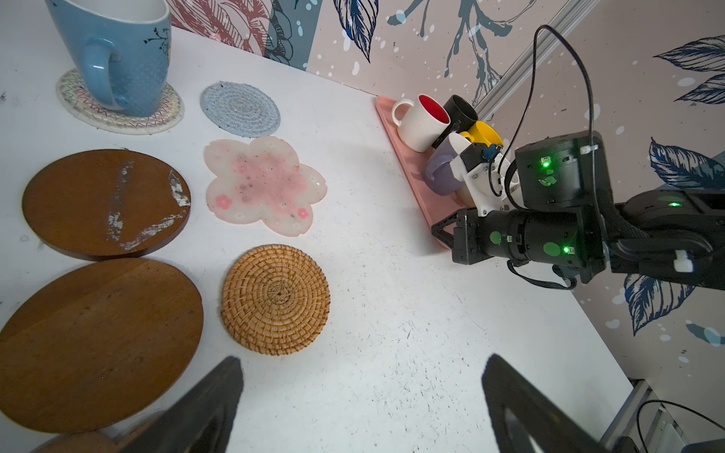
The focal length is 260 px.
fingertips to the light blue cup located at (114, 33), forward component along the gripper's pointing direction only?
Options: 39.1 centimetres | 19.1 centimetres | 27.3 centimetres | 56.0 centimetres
19.1 centimetres
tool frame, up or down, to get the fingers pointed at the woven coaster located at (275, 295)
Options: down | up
down
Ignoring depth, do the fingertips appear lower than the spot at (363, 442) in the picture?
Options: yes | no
no
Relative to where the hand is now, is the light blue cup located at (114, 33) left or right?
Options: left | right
left
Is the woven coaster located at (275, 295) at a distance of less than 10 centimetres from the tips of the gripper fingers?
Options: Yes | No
No
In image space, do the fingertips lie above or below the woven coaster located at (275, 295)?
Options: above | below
below
